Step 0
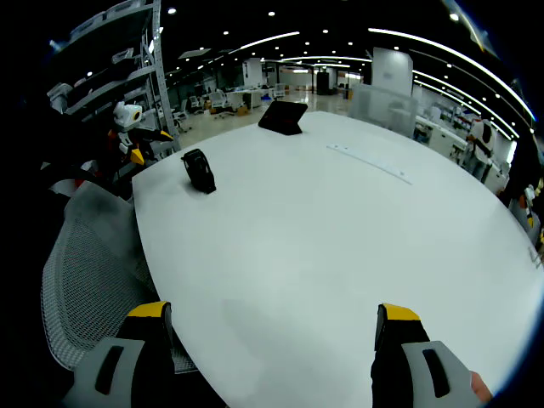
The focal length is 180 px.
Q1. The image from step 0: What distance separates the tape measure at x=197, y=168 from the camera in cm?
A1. Looks like 36.4 cm.

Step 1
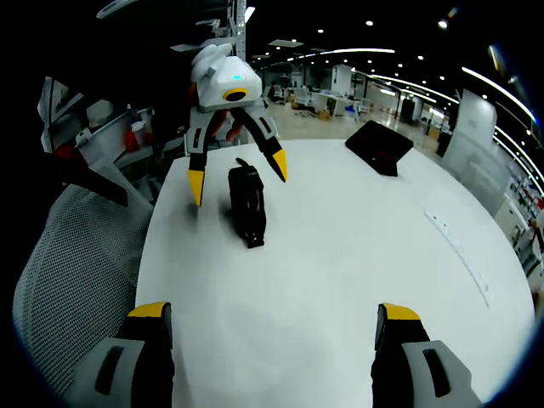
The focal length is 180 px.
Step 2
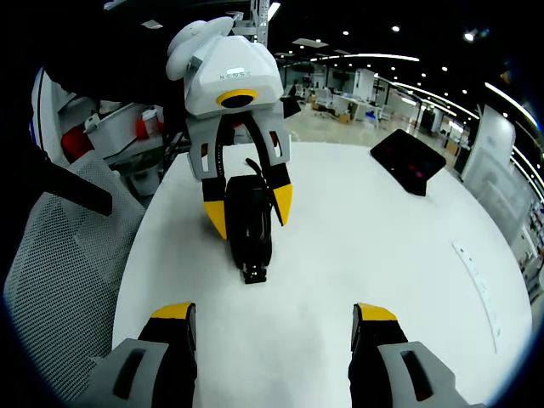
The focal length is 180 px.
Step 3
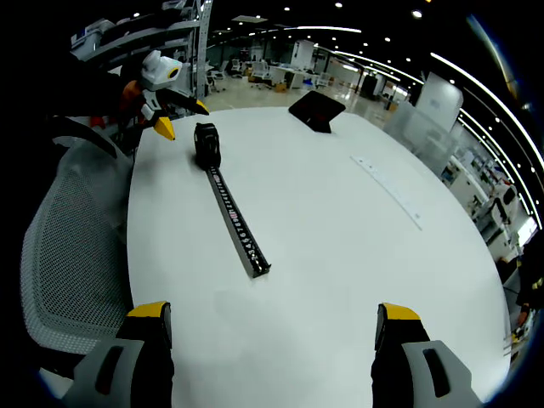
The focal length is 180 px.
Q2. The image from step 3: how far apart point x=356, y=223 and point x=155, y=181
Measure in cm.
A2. The distance is about 41.0 cm.

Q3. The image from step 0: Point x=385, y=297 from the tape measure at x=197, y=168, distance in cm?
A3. Roughly 42.1 cm.

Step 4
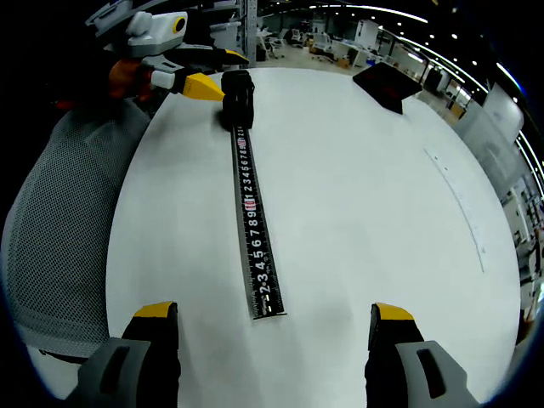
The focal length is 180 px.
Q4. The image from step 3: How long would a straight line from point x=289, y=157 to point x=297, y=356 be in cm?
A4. Straight line: 39.2 cm.

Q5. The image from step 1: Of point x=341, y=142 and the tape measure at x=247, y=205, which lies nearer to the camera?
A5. I'd say the tape measure at x=247, y=205.

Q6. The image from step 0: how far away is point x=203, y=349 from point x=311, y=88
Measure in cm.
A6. Around 678.2 cm.

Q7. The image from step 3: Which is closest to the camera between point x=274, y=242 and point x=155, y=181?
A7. Pretty sure it's point x=274, y=242.

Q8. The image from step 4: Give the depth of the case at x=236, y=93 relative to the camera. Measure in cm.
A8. About 21.1 cm.

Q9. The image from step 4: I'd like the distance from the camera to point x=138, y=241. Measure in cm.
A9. It's about 15.7 cm away.

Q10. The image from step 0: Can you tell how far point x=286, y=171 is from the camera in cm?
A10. Its depth is about 42.1 cm.

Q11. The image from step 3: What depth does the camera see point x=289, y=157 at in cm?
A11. That's 41.0 cm.

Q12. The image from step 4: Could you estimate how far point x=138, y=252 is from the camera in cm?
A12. I'd say 15.1 cm.

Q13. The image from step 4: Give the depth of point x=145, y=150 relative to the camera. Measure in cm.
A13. The camera is 22.9 cm from point x=145, y=150.

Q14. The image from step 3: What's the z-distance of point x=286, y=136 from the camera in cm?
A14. 48.7 cm or so.

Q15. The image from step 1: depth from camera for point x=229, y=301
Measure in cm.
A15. Somewhere near 19.1 cm.

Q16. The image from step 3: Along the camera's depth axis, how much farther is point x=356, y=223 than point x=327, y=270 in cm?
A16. 6.5 cm, approximately.

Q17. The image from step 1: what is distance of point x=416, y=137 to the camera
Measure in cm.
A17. 328.6 cm.

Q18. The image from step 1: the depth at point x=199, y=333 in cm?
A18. Maybe 15.8 cm.

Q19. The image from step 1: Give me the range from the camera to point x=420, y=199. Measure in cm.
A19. About 34.2 cm.

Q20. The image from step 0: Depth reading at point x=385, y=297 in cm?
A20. It's roughly 18.7 cm from the lens.

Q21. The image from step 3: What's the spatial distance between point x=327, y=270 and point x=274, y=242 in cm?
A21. It's about 8.9 cm.

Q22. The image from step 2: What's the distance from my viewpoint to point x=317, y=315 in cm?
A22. 16.3 cm, roughly.

